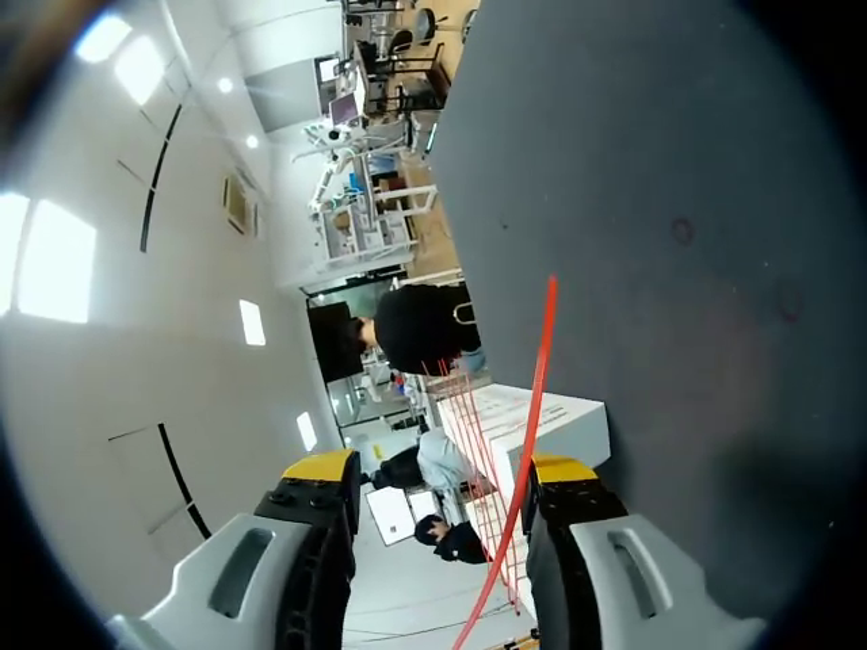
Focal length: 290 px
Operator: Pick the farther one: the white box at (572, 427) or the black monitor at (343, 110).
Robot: the black monitor
